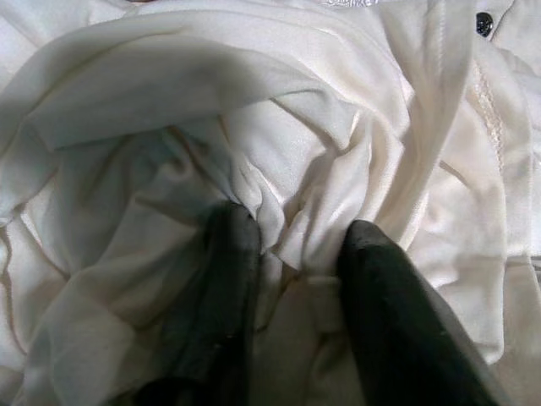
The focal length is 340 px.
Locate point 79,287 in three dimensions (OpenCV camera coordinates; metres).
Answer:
(-0.046, 0.022, 0.083)

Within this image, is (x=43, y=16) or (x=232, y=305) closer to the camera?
(x=232, y=305)

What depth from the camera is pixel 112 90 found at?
8.8cm

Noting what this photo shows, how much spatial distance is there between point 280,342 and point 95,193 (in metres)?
0.065

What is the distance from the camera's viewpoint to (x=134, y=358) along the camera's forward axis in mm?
69

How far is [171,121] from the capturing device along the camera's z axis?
9.1 cm

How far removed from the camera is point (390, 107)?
11.0 centimetres

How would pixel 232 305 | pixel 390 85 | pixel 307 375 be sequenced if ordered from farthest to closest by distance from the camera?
1. pixel 390 85
2. pixel 307 375
3. pixel 232 305

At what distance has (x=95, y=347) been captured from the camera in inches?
2.75

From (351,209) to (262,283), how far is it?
1.21 inches

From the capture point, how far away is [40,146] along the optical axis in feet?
0.305

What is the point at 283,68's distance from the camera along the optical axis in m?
0.090

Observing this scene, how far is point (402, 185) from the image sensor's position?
106mm

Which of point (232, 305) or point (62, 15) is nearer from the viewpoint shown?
point (232, 305)

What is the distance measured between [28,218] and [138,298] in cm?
4.7

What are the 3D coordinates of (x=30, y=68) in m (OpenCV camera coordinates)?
(-0.062, -0.034, 0.088)

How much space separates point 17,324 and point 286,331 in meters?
0.075

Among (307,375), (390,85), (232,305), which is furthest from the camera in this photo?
(390,85)

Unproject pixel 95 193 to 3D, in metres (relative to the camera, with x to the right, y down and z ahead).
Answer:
(-0.049, -0.001, 0.096)

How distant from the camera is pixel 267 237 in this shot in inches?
3.59

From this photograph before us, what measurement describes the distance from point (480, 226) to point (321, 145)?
0.204 feet
